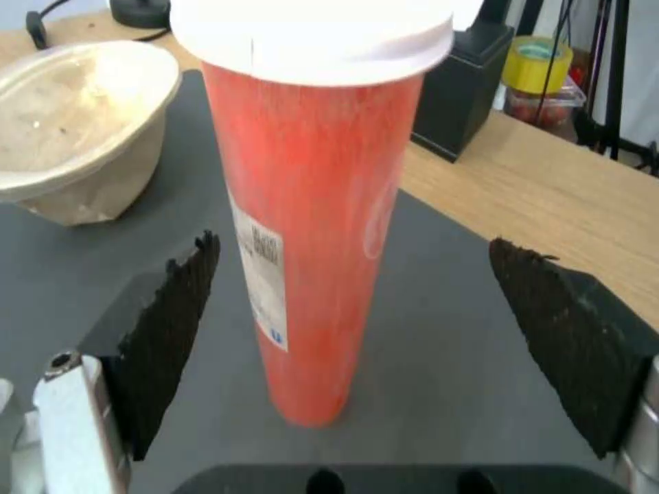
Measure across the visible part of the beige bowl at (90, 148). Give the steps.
Actual size ≈ 16.8 cm
Opposite edges: (90, 42), (90, 222)
Size in pixels = 222 − 42 = 180 px
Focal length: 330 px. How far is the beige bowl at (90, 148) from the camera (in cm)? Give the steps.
Depth = focal length × actual size / size in pixels = 330 × 16.8 / 180 = 30.8 cm
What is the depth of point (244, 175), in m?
0.107
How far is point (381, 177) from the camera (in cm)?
10.8
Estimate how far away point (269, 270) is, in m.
0.129
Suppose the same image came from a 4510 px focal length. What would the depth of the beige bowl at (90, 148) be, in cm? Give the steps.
Depth = focal length × actual size / size in pixels = 4510 × 16.8 / 180 = 420.9 cm
